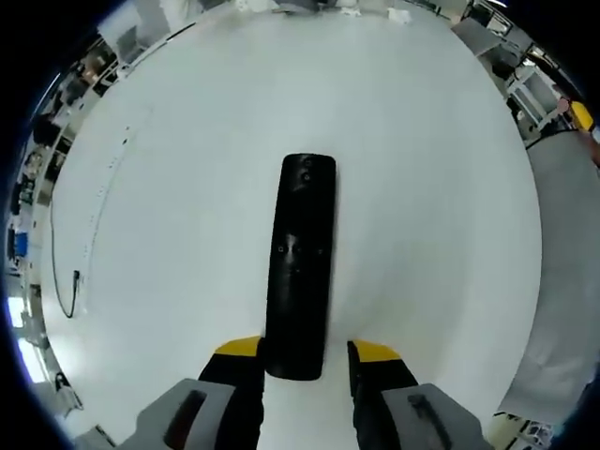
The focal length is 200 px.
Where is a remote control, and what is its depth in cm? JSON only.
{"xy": [300, 267], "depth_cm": 10.7}
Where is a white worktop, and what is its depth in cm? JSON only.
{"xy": [169, 187], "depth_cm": 14.0}
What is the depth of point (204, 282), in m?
0.13
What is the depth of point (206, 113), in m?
0.15
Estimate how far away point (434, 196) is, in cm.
13.4
